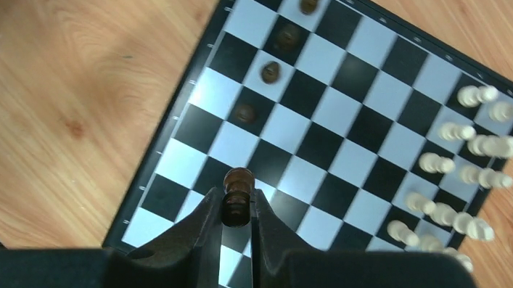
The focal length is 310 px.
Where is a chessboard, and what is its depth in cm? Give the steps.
Position in the image: (321, 95)
Opposite edges: (175, 92), (464, 230)
Size in the image = √((464 - 175)² + (230 - 92)²) = 320 px
True size ≈ 24.7 cm
Distance from the camera = focal length · true size / size in the image = 310 · 24.7 / 320 = 23.9 cm
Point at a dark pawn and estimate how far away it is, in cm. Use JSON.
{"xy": [271, 72], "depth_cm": 23.0}
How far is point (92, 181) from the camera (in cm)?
26.7
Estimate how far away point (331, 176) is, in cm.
26.2
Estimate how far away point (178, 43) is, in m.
0.261
